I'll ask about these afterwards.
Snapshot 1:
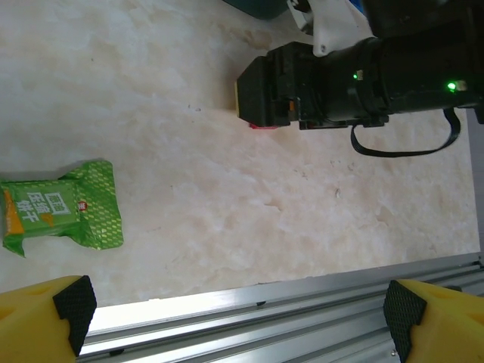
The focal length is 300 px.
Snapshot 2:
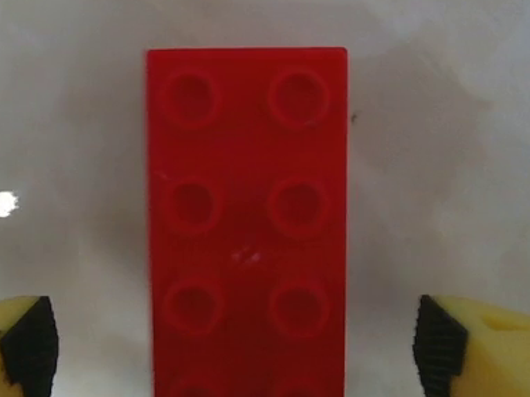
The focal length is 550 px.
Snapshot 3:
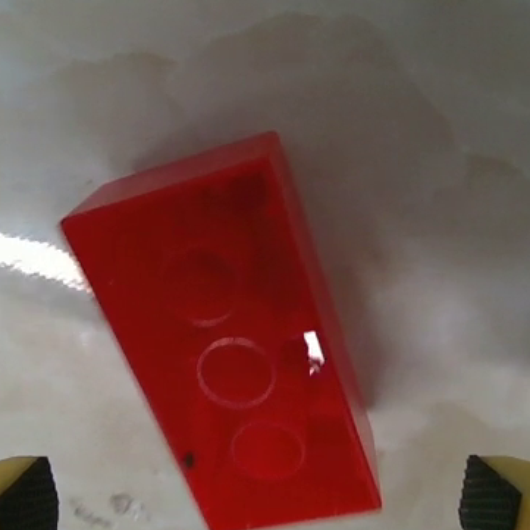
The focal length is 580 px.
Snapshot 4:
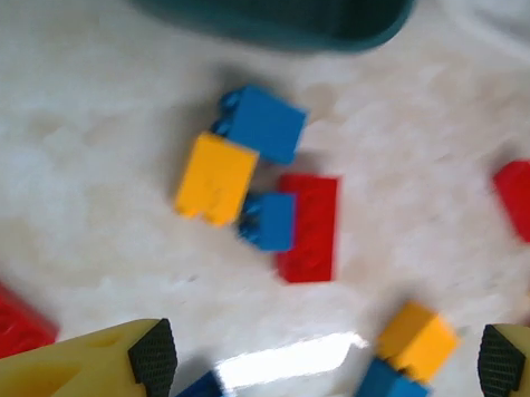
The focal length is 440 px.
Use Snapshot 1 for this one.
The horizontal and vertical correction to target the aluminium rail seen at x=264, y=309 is 2.7 centimeters right and 18.5 centimeters down.
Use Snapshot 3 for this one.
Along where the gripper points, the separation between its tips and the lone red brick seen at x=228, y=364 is 0.6 centimeters.
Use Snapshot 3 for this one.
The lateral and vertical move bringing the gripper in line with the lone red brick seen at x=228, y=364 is 0.5 centimeters left and 2.0 centimeters up.
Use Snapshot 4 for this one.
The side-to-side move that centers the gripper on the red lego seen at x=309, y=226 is 1.0 centimeters left.
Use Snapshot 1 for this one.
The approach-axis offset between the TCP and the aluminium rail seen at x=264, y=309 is 15.4 centimeters.
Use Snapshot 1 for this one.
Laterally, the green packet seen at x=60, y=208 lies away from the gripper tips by 12.3 centimeters left.
